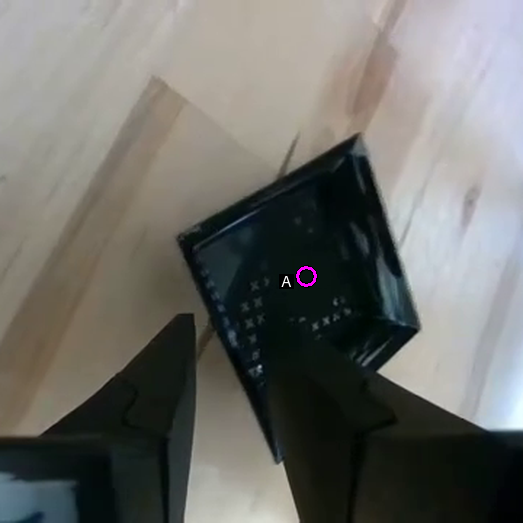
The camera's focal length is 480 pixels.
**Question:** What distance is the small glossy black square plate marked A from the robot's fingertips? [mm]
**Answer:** 35 millimetres

